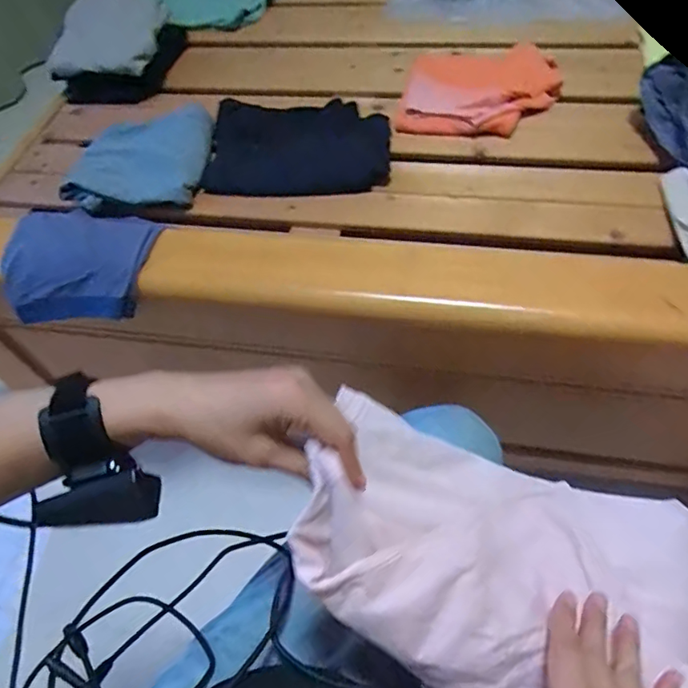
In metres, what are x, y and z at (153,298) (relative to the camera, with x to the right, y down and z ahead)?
(-0.234, -0.056, 0.641)

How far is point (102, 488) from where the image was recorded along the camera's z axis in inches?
12.97

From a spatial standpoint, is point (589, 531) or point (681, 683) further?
point (589, 531)

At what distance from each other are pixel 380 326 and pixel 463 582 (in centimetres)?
31.8

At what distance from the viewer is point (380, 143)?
0.902 meters

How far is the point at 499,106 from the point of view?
0.813 meters

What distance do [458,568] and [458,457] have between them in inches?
3.93

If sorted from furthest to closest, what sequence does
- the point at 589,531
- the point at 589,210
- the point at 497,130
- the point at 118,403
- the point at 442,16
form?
the point at 442,16 → the point at 497,130 → the point at 589,210 → the point at 589,531 → the point at 118,403

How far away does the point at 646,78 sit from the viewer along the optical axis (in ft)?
2.524

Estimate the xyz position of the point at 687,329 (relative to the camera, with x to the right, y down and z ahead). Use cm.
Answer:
(34.5, -1.5, 52.5)

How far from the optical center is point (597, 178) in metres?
0.756

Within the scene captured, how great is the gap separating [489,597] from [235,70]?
39.81 inches

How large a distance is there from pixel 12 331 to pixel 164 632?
1.747ft

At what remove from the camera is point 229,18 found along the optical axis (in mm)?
1078

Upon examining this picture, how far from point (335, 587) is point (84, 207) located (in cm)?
69.4

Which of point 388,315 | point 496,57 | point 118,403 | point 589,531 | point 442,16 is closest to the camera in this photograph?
point 118,403

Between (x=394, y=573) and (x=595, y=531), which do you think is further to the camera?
(x=595, y=531)

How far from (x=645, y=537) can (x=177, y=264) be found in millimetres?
558

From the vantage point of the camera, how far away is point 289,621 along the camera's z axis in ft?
1.369

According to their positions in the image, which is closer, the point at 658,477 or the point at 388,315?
the point at 388,315

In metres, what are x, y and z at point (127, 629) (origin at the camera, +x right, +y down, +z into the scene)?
(-0.193, 0.254, 0.467)

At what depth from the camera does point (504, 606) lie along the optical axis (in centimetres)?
35.4

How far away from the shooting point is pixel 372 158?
91.4cm
